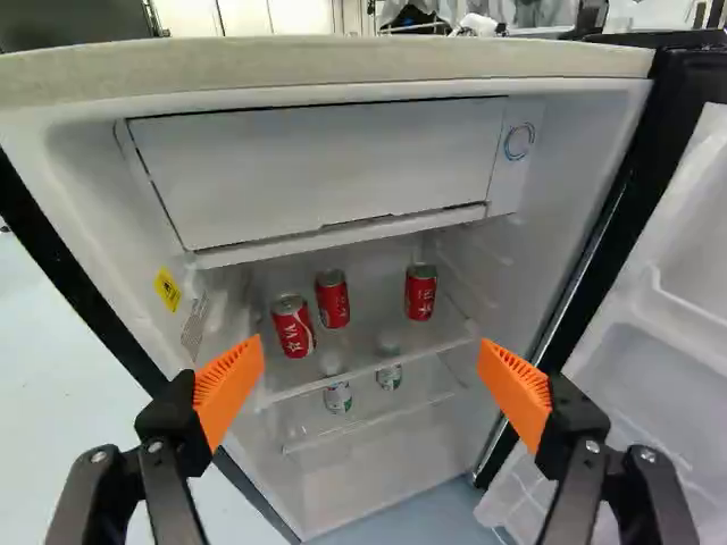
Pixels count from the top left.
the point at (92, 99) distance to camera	5.1 in
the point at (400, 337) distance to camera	20.3 in
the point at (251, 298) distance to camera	19.5 in
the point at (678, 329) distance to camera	7.4 in
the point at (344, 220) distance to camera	11.3 in
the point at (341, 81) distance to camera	6.2 in
